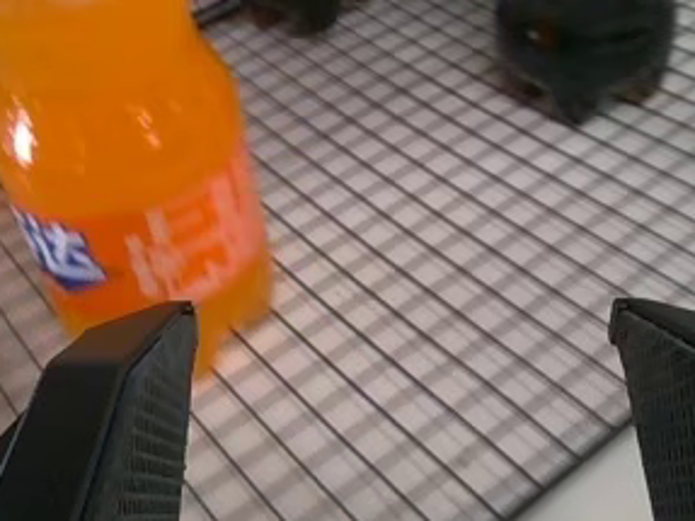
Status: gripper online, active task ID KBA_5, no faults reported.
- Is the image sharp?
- No, it is rather blurry, especially towards the top and left.
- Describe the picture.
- A robot gripper's two black fingers are over a dark wire grid on a pale surface, with an orange bottle on the left and dark objects along the top.
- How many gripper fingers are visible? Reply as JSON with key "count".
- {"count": 2}
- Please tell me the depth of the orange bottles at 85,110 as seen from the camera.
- The orange bottles at 85,110 sits about 208 millimetres away.
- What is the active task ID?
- The active task ID is KBA_5.
